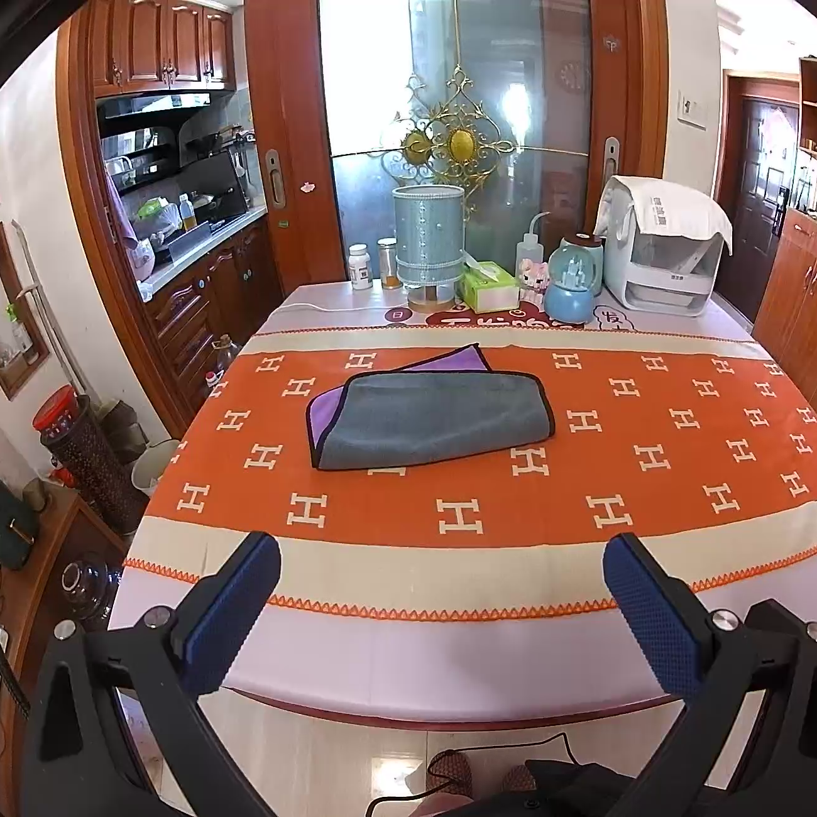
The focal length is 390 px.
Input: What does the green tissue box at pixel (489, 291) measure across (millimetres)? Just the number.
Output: 116
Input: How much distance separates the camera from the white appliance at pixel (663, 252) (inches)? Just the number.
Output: 26.3
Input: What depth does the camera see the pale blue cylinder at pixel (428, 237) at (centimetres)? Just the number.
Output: 64.8
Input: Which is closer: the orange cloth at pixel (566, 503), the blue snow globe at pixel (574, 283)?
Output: orange cloth
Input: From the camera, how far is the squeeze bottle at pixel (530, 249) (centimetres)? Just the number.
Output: 76.9
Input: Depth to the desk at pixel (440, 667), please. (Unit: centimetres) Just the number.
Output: 29.7
